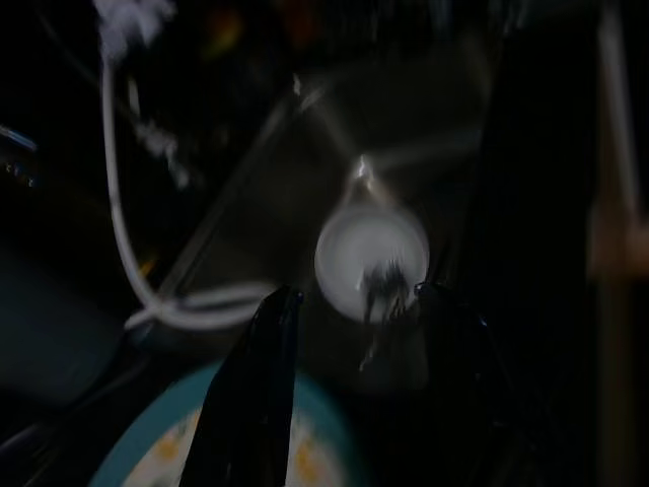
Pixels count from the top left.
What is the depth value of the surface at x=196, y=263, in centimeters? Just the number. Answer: 53.7
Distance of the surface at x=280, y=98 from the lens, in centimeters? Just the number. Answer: 70.6
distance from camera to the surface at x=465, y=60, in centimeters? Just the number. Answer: 58.1
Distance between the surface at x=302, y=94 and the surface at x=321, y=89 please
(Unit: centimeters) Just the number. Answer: 3.5
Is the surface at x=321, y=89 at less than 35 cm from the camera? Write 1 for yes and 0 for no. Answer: 0
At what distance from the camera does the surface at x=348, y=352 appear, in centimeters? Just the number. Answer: 53.1
